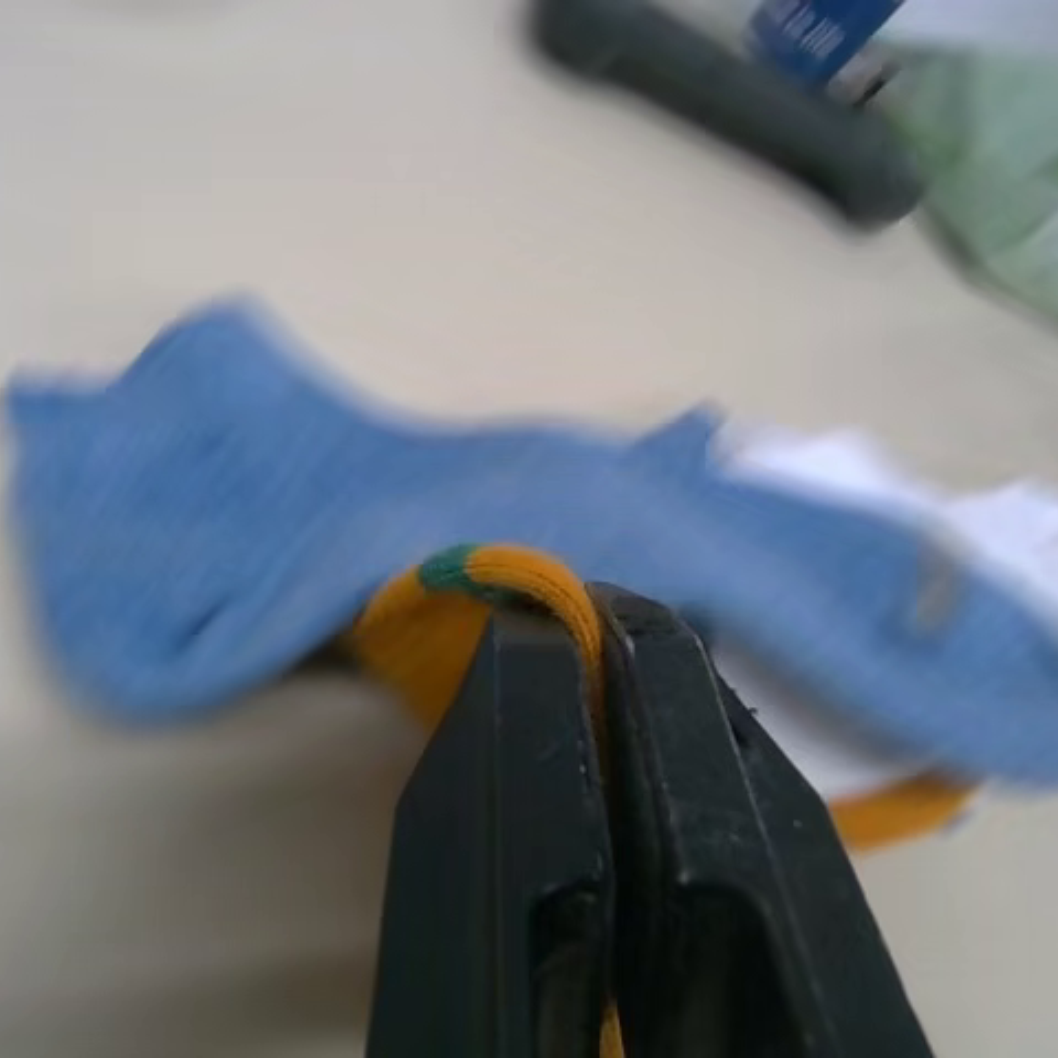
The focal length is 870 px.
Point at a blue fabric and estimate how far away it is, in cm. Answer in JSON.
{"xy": [217, 505], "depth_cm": 14.4}
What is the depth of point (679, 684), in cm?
7.2
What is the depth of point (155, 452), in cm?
14.7
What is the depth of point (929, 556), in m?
0.19
